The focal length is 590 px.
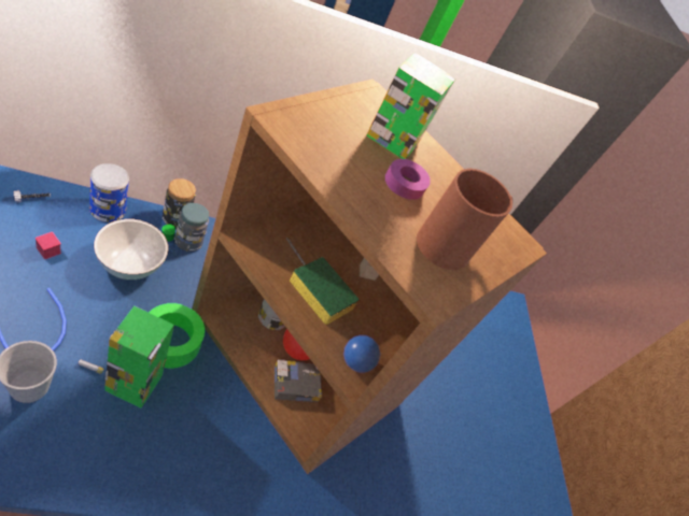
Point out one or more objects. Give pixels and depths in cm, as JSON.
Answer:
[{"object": "box", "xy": [137, 356], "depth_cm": 92.5}, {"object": "cup", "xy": [26, 370], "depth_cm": 102.1}]

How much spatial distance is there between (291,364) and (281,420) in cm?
11.0

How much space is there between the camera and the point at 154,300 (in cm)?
119.5

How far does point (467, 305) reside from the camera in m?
0.733

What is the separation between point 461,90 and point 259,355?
812 millimetres

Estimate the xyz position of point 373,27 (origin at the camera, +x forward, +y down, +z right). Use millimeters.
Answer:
(1335, -527, 65)

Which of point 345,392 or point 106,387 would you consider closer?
point 345,392

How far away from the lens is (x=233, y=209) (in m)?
0.975

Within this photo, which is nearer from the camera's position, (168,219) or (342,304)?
(342,304)

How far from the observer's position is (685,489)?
1.231m

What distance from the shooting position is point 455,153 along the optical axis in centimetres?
160.4

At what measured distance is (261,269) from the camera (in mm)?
985

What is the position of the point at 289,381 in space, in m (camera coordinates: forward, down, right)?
(1.136, 0.239, -0.107)

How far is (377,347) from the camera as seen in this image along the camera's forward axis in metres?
0.904

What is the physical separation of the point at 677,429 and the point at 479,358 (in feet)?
1.471

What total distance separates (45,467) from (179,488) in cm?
21.3

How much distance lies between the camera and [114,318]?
3.744 feet

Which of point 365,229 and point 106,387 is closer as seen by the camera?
point 365,229
